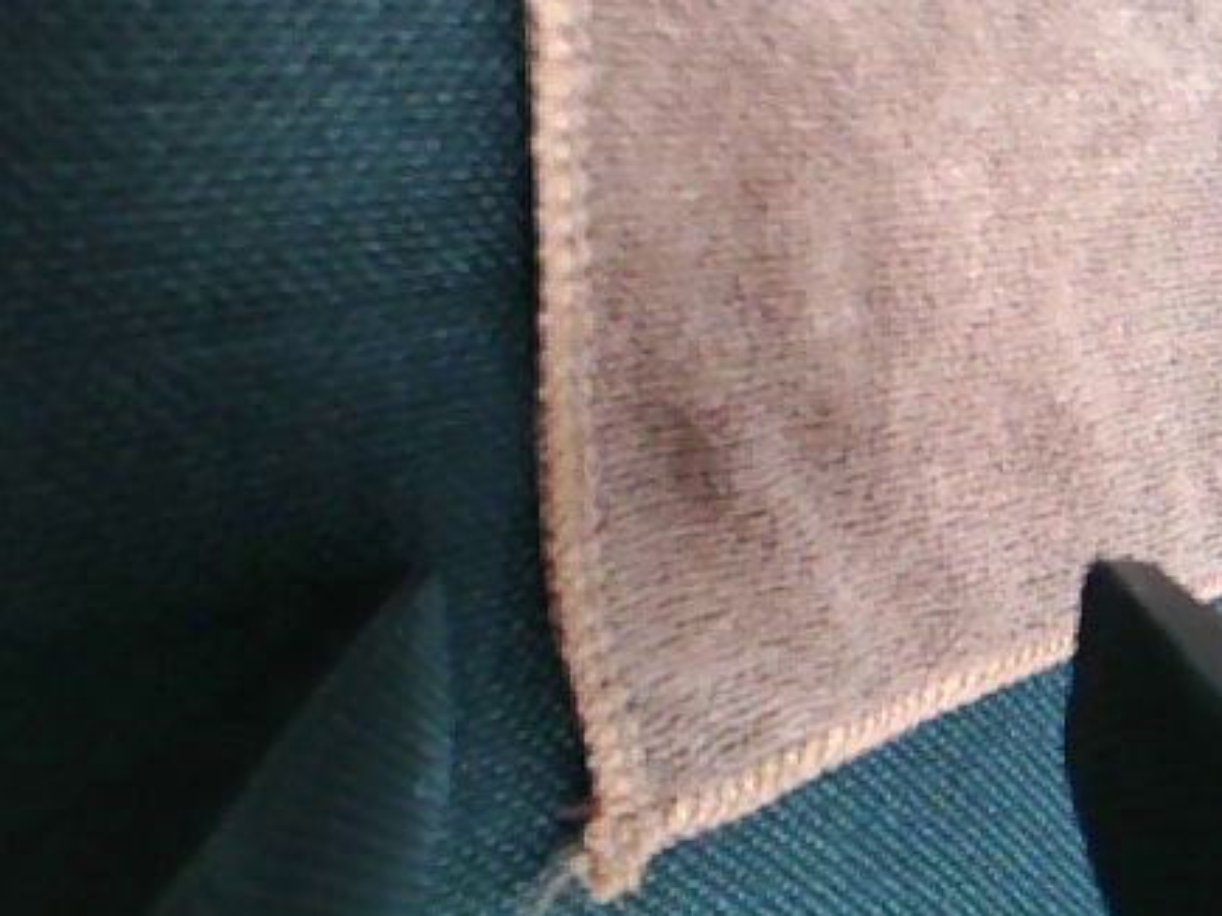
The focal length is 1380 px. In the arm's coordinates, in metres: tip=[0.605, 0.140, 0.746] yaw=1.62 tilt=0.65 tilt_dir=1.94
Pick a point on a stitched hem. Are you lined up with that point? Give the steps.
Stitched hem: at (552, 248)
Going straight down, the gripper lands at: (637, 592)
Gap right in the picture ≈ -0.008 m
Gap up in the picture ≈ 0.034 m
Picture right, in the arm's axes = (cos(yaw), sin(yaw)) = (cos(1.62), sin(1.62)) = (-0.049, 0.999)
Picture up, in the arm's axes = (-sin(yaw), cos(yaw)) = (-0.999, -0.049)
Move = gap right × picture right + gap up × picture up = -0.008 × (-0.049, 0.999) + 0.034 × (-0.999, -0.049) = (-0.034, -0.010) m
Goal = tip + move = (0.605, 0.140) + (-0.034, -0.010) = (0.571, 0.130) m
Length of the move = √((-0.034)² + (-0.010)²) = 0.035 m
Lined up (within 0.02 m)? 0.035 ≥ 0.02, so no
